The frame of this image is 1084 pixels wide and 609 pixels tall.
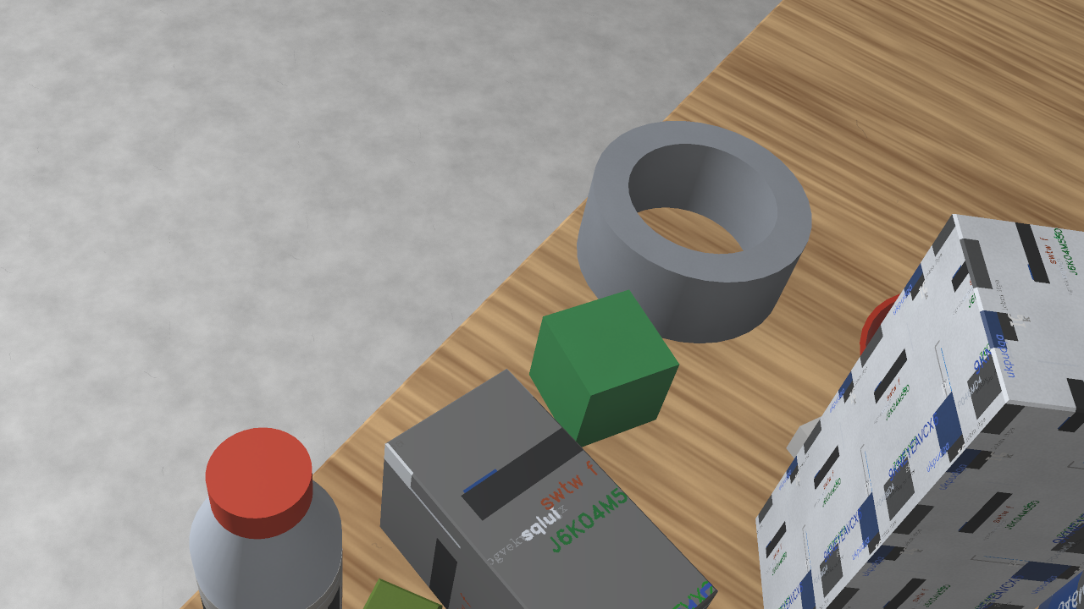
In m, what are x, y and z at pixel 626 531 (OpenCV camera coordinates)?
(0.030, 0.082, 0.383)

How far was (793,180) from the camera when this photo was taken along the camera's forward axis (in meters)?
0.546

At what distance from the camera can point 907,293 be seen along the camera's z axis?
0.345 meters

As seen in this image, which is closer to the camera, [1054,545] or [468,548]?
[1054,545]

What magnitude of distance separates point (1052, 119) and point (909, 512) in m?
0.468

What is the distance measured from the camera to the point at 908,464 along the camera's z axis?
328 mm

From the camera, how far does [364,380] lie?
145.8cm

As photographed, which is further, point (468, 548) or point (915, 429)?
point (468, 548)

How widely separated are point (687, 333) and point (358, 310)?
41.75 inches

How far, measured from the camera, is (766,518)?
1.499ft

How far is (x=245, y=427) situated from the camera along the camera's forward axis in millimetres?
1385

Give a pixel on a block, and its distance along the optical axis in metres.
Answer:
(602,367), 0.457 metres

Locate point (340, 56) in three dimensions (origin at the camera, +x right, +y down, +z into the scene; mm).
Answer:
(-356, -438, 1875)

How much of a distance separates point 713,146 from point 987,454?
288 mm

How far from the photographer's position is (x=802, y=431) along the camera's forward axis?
1.589 feet

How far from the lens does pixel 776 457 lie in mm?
496

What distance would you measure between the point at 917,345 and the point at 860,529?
0.069m

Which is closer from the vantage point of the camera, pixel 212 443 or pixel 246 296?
pixel 212 443
